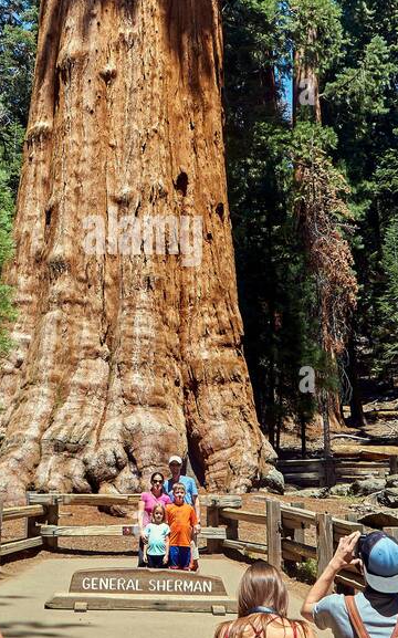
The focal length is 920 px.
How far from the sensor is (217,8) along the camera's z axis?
62.8ft

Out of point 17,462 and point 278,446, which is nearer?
point 17,462

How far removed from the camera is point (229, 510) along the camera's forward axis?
13.7 metres

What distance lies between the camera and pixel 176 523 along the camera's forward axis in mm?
11478

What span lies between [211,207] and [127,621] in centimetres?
972

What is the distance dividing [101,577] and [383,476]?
13.1 meters

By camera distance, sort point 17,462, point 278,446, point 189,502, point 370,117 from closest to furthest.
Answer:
point 189,502
point 17,462
point 278,446
point 370,117

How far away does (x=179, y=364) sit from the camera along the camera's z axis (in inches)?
642

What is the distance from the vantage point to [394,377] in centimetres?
4538

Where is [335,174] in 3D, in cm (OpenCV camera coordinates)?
(391, -419, 2667)

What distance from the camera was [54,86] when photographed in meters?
17.7

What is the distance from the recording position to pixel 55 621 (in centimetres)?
948

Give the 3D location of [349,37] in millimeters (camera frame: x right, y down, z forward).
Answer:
(5856, -11019, 35989)

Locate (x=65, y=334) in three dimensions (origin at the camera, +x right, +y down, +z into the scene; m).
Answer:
(-2.30, 0.26, 15.76)

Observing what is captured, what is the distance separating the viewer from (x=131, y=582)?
10303 mm

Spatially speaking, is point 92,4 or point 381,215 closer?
point 92,4

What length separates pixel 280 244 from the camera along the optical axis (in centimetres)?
2683

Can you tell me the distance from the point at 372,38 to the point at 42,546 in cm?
2836

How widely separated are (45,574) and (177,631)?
3.14 meters

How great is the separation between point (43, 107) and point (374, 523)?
10.7 metres

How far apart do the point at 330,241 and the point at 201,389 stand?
1074 cm

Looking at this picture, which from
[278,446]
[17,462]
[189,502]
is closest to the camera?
[189,502]

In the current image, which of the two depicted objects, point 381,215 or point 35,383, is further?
point 381,215
